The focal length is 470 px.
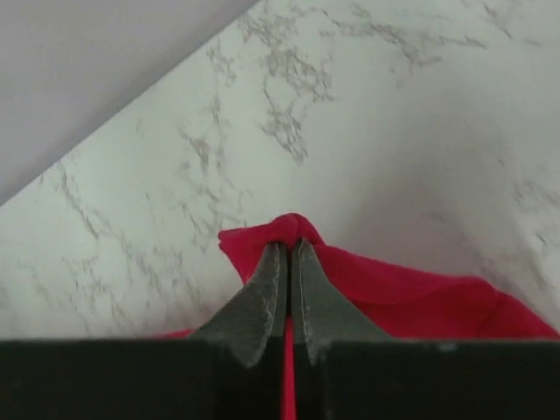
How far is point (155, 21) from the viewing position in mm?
363

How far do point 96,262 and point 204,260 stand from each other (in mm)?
131

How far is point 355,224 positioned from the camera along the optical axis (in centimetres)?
31.8

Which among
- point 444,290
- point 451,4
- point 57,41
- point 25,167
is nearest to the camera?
point 444,290

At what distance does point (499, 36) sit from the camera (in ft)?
0.902

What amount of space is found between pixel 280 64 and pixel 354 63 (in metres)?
0.062

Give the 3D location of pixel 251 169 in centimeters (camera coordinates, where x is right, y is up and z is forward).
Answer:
(-2.2, 3.2, 36.5)

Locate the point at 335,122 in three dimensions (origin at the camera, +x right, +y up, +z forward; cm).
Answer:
(3.9, 6.2, 33.0)

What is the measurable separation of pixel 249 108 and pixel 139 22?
4.21 inches

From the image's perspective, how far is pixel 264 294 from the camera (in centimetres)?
10.1

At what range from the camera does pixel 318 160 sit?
1.100 ft

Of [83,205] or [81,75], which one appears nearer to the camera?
[81,75]

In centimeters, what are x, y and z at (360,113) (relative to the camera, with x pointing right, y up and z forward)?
(5.6, 6.6, 32.0)

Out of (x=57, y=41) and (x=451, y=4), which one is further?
(x=57, y=41)

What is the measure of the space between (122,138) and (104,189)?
0.052 metres

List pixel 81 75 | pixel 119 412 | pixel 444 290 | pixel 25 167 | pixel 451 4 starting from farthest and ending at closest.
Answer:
pixel 25 167
pixel 81 75
pixel 451 4
pixel 444 290
pixel 119 412

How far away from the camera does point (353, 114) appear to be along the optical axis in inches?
12.71

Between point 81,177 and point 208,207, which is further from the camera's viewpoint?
point 81,177

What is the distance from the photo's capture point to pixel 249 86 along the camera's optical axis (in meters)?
0.370

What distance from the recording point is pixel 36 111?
1.370 ft

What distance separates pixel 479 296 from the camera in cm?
25.6

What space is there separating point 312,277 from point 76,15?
1.013 feet

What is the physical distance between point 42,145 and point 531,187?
17.13 inches
